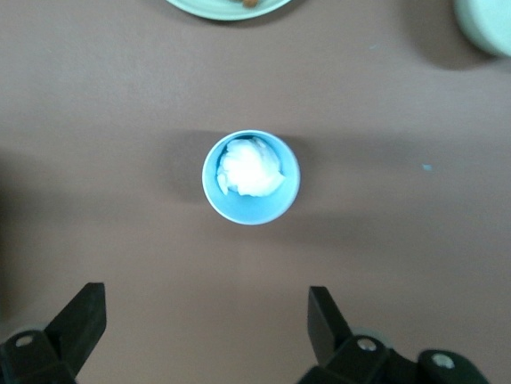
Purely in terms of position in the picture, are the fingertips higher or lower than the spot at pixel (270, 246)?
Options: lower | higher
lower
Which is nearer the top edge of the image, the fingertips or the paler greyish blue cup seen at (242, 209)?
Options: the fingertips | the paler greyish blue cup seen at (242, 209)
the paler greyish blue cup seen at (242, 209)
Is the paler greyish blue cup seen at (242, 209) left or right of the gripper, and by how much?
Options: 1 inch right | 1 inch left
1 inch right
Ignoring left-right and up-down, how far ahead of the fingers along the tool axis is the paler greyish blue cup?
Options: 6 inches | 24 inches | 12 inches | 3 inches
6 inches
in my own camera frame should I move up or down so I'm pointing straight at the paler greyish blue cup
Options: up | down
up
